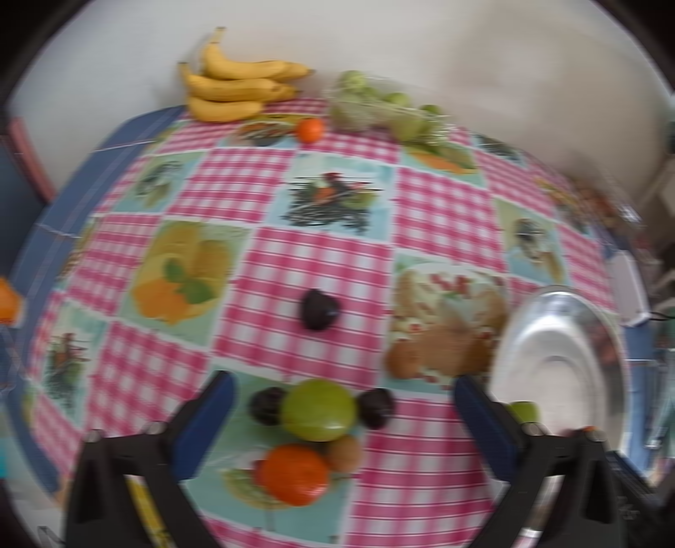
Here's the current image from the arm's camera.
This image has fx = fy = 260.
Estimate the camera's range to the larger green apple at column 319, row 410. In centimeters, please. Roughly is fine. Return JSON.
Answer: {"result_cm": 12}
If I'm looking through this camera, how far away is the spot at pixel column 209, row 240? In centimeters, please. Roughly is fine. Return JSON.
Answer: {"result_cm": 22}
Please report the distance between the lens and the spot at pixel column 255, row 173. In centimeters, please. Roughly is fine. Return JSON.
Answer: {"result_cm": 26}
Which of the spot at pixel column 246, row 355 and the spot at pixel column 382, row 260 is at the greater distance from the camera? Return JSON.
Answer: {"result": "spot at pixel column 382, row 260"}
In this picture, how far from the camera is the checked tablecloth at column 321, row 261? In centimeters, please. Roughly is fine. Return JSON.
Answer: {"result_cm": 21}
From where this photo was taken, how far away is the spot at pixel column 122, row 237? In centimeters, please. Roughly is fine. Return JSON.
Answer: {"result_cm": 22}
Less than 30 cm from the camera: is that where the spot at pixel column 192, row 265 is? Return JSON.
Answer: {"result": true}
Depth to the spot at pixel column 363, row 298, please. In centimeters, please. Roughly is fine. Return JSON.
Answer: {"result_cm": 20}
